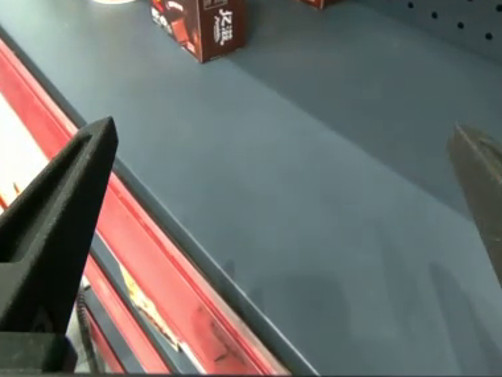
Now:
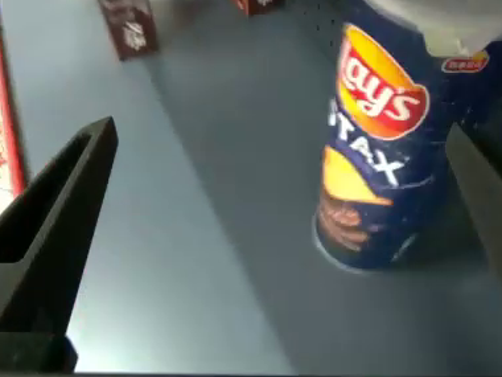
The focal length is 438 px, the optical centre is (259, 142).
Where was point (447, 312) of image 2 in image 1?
out of view
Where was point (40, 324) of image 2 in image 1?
on the gripper
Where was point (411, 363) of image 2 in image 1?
out of view
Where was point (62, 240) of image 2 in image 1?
on the gripper
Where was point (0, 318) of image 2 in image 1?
on the gripper
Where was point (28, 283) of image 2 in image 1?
on the gripper
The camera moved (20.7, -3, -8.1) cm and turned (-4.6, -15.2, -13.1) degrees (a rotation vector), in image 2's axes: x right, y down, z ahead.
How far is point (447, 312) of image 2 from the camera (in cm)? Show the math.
In image 1: out of view, so can't triangulate
Depth by eye ≈ 28.5 cm
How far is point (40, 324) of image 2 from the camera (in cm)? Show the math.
In image 1: it moves with the camera, so can't triangulate
Depth by eye ≈ 7.8 cm
